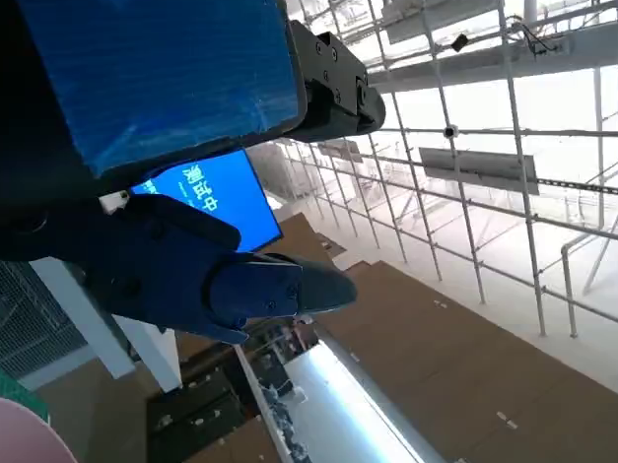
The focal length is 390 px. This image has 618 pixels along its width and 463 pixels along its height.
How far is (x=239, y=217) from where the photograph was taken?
1.155 metres

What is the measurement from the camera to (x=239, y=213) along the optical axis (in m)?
1.152

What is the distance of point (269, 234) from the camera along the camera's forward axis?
121.6 cm

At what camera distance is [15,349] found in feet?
3.559

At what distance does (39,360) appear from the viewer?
1091 millimetres

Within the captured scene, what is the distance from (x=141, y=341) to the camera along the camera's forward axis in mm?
968

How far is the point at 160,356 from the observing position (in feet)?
3.274

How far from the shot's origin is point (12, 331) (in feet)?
3.525

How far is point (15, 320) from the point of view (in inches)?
42.21
